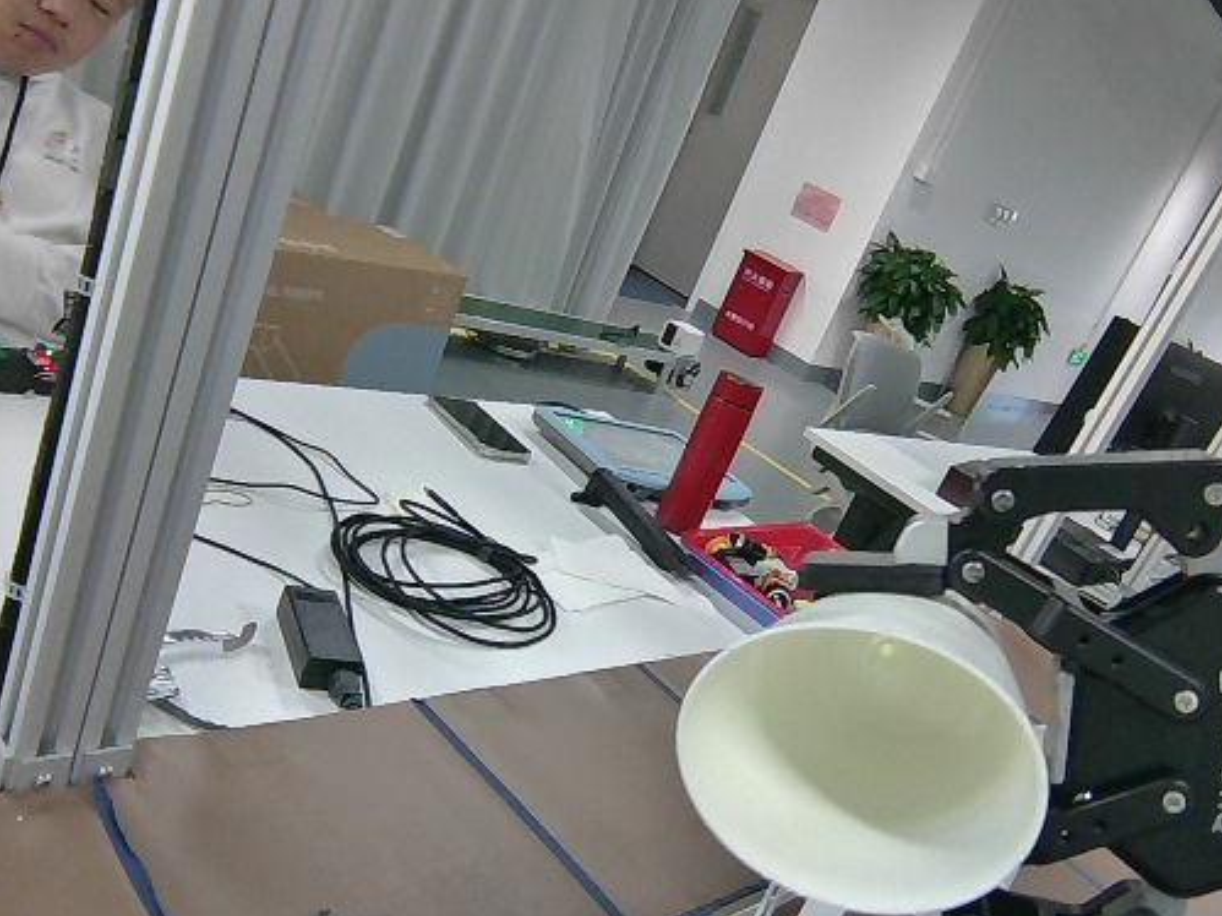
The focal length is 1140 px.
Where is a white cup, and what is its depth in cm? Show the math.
Location: (860, 750)
Edge pixels: (721, 837), (1017, 689)
Size in the image = sqrt((1017 - 721)^2 + (837 - 689)^2) = 331 px
Actual size ≈ 9.2 cm
Depth = focal length * actual size / size in the image = 1140 * 9.2 / 331 = 31.7 cm
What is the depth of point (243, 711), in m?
0.828
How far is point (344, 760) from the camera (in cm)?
70.5
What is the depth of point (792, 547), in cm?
155.1
